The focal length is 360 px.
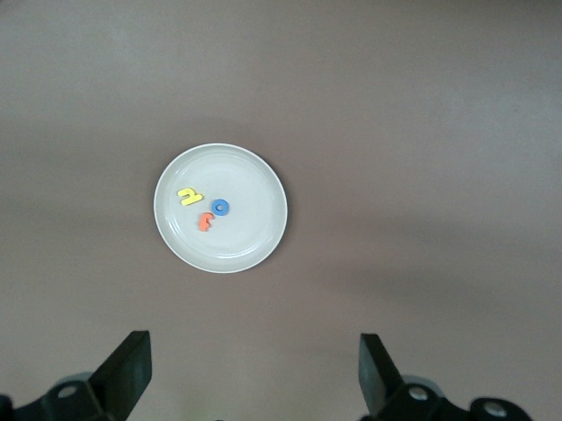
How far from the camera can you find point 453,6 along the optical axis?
18.89 inches

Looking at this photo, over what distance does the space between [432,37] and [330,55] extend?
0.143 m

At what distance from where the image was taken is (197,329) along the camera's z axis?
607 mm

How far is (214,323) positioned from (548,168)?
57.9cm

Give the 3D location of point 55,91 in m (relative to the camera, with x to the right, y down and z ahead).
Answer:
(-0.330, -0.175, 0.518)

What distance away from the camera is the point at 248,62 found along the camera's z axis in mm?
503

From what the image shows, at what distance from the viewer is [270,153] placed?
0.533 metres

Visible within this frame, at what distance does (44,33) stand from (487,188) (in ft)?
2.245

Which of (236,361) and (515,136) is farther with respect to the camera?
(236,361)

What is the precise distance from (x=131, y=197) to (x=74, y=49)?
0.224 metres

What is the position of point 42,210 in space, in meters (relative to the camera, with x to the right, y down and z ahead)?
(-0.379, 0.001, 0.563)

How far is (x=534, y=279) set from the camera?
22.48 inches

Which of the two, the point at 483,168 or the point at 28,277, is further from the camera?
the point at 28,277

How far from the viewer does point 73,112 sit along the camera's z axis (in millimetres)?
525

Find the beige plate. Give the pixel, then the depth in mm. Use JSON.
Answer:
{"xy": [252, 187], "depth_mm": 539}

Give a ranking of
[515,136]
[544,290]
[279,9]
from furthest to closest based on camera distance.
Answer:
[544,290]
[515,136]
[279,9]

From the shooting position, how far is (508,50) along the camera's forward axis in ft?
1.610

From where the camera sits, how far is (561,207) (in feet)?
1.778
